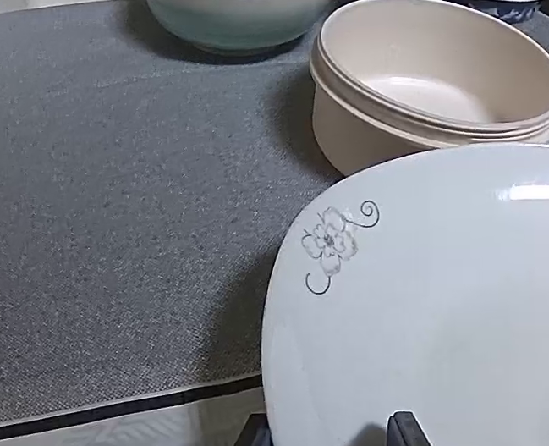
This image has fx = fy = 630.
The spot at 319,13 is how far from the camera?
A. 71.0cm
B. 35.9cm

B.

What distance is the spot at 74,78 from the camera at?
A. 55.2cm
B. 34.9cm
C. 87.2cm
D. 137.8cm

B.

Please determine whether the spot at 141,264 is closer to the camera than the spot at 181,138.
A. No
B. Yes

B.

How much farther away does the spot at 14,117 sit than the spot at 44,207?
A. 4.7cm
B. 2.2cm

A.

